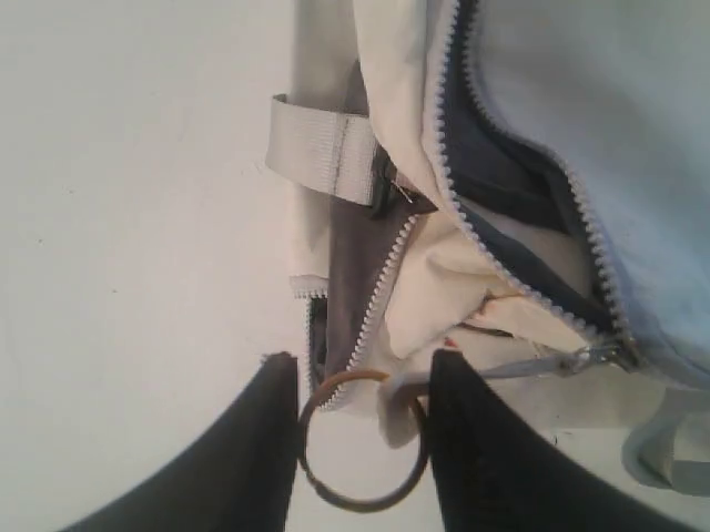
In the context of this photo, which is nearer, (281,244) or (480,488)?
(480,488)

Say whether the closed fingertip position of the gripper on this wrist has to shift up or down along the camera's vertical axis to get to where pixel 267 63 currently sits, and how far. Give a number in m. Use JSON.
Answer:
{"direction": "up", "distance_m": 0.135}

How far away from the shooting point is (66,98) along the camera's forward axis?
0.324m

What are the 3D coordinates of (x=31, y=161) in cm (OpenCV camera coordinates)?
(-19.0, -4.8, 32.7)

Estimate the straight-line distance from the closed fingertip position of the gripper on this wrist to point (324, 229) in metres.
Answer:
0.195

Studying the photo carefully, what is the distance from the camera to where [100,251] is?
1.055 ft

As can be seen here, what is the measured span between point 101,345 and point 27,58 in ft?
0.577

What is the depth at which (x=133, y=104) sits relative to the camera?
0.322 m

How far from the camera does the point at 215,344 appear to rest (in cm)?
31.6

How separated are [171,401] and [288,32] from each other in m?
0.224

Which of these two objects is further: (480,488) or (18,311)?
(18,311)

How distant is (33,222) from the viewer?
0.326 meters

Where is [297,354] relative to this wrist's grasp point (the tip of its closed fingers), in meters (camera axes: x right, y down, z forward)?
(-0.033, 0.033, 0.194)

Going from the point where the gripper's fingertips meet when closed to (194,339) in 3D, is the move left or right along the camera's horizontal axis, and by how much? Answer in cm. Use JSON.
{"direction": "left", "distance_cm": 9.3}

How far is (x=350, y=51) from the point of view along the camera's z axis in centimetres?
31.1

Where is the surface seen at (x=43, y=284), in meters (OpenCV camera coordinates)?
(-0.182, 0.025, 0.325)

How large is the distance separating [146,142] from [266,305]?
0.118m

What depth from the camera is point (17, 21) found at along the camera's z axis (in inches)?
12.88

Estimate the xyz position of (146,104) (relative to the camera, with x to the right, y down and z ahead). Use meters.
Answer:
(-0.120, -0.080, 0.321)

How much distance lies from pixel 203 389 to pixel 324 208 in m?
0.125

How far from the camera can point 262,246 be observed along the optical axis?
0.315 metres

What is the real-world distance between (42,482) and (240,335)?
149 millimetres

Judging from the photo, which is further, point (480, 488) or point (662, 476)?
point (662, 476)

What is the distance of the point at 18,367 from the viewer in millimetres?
327

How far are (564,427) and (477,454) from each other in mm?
273
